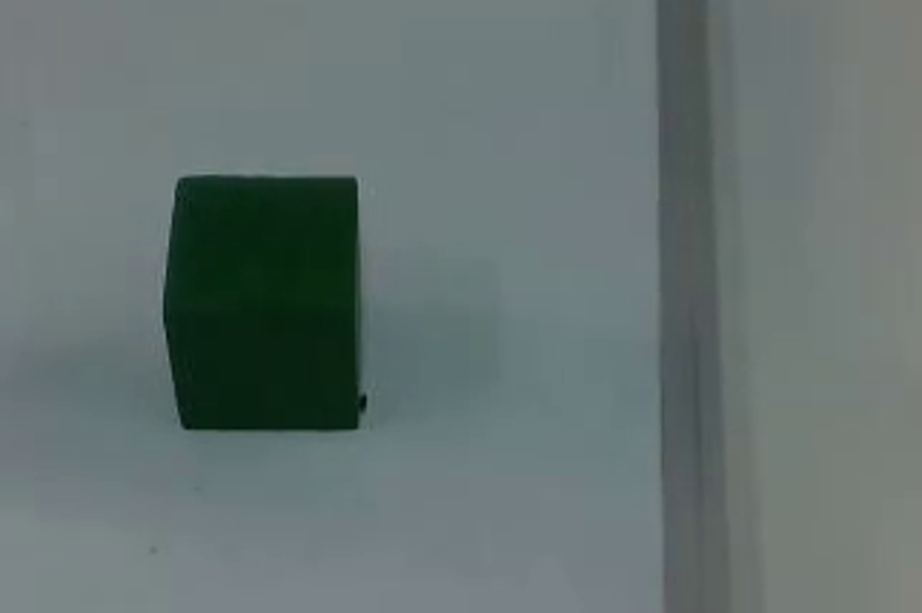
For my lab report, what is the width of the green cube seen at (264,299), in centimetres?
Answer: Around 4.8 cm, I'd say.
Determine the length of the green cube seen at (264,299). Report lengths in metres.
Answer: Around 0.068 m, longest side.
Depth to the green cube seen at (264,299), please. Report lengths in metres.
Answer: Looks like 0.432 m.
